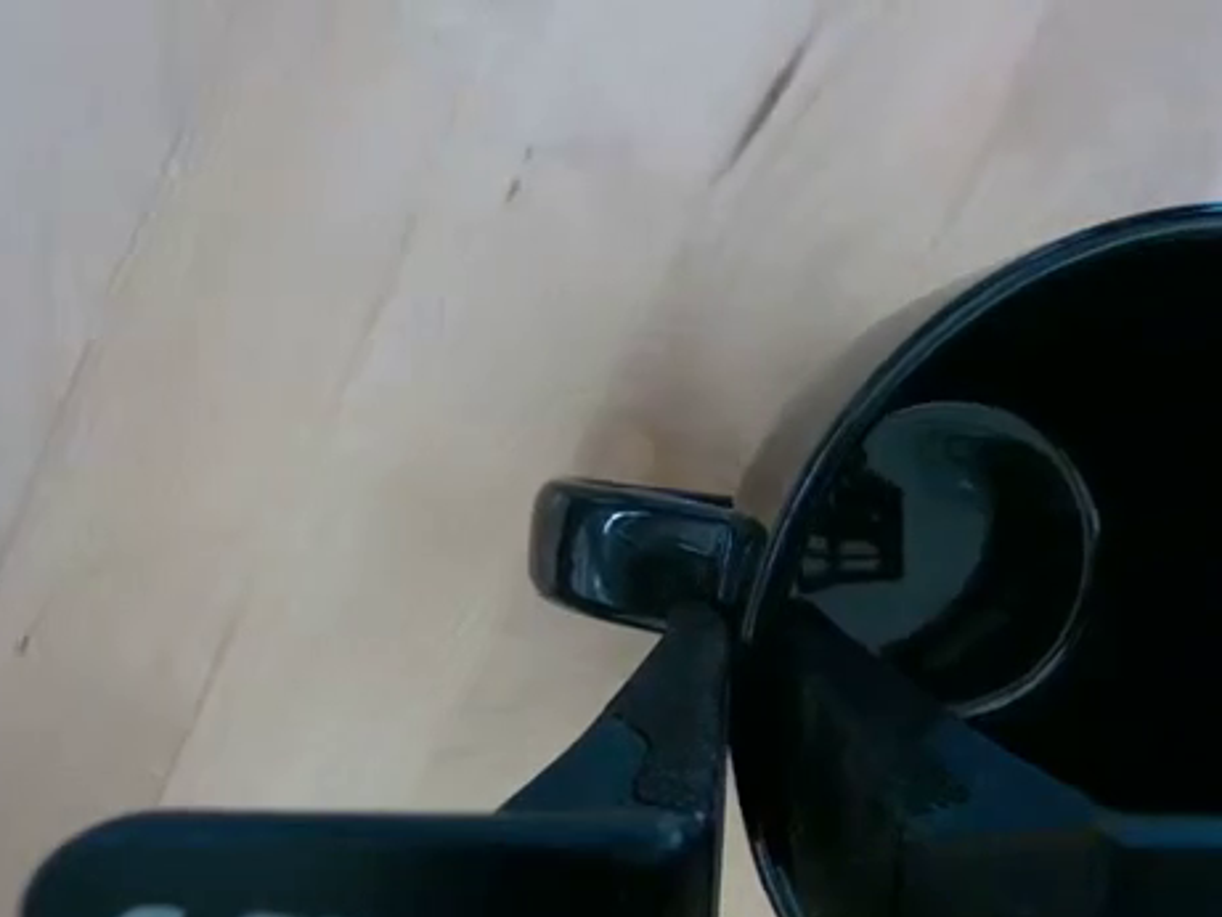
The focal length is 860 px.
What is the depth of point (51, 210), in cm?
16.1
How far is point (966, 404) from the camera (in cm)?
16.6
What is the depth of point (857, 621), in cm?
17.2
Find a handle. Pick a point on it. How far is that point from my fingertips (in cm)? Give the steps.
Where the fingertips would meet: at (741, 636), depth ≈ 11.0 cm
Handle: at (632, 541), depth ≈ 11.8 cm
Forward = object depth - fingertip depth = 11.8 - 11.0 = 0.8 cm
Right of the fingertips ≈ -1.4 cm
Down from the fingertips ≈ -1.1 cm
Distance = sqrt(forward^2 + right^2 + down^2) = sqrt(0.8^2 + (-1.4)^2 + (-1.1)^2) = 2.0 cm
